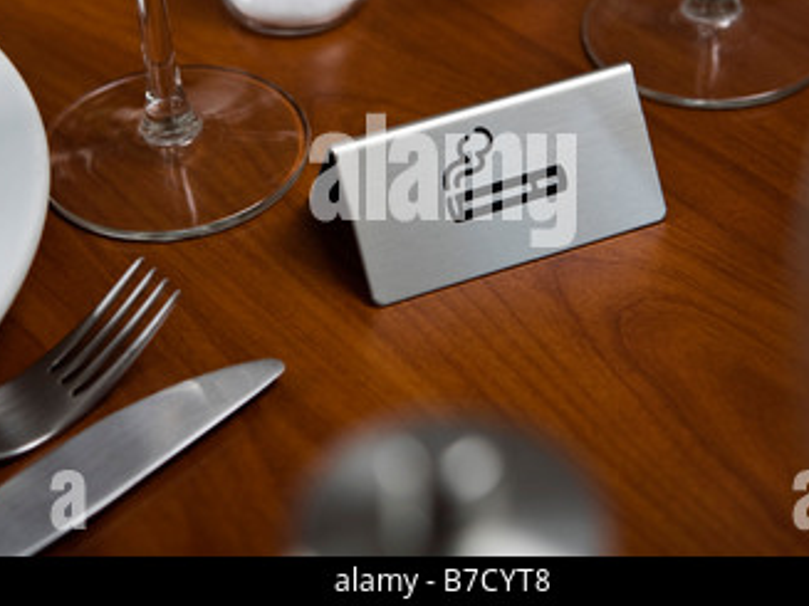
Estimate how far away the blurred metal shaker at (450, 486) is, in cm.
39.7
